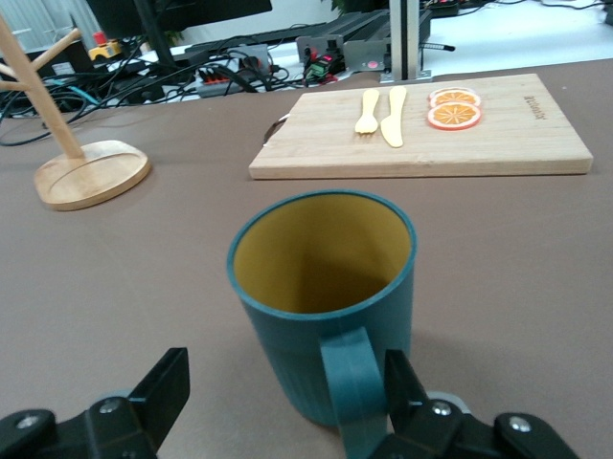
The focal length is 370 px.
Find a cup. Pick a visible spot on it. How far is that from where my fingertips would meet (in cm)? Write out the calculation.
Where the fingertips would meet: pixel (286, 373), depth ≈ 16.4 cm
Cup: pixel (320, 263), depth ≈ 20.8 cm
Forward = object depth − fingertip depth = 20.8 − 16.4 = 4.4 cm
Right of the fingertips ≈ 1.6 cm
Down from the fingertips ≈ -4.6 cm
Total distance = √(forward² + right² + down²) = √(4.4² + 1.6² + (-4.6)²) = 6.6 cm
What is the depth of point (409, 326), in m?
0.166
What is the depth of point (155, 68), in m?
0.923
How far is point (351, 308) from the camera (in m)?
0.130
